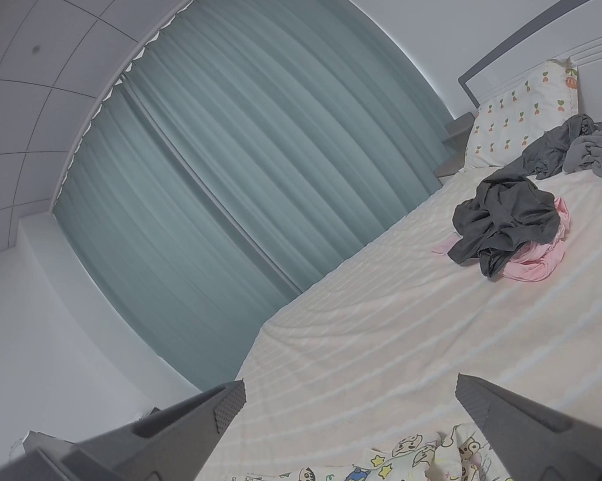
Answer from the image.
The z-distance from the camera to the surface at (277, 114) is 146 cm.
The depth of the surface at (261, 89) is 145 cm.
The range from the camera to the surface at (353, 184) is 149 cm.
